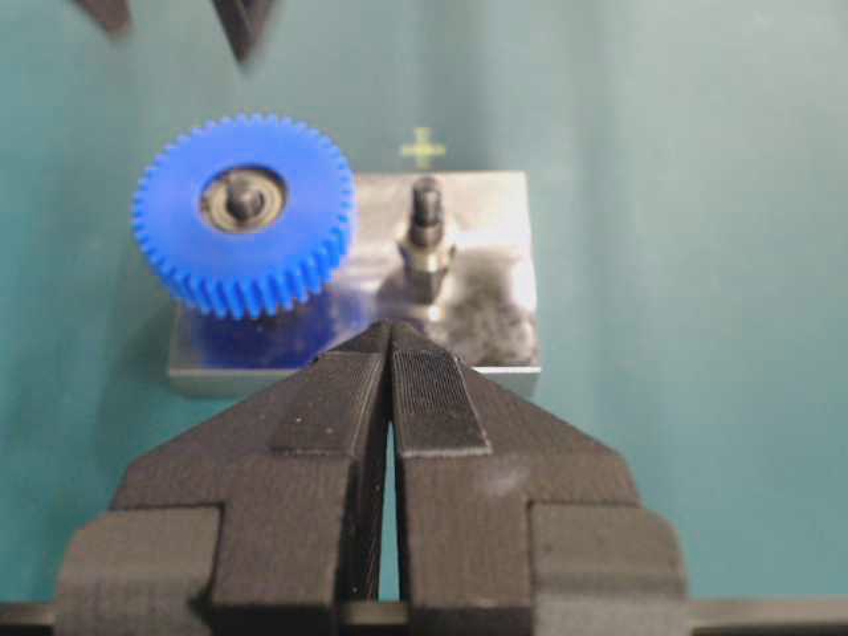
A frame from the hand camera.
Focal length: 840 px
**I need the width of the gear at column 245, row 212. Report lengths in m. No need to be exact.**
Around 0.08 metres across.

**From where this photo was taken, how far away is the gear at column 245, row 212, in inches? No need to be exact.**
About 12 inches from the camera.

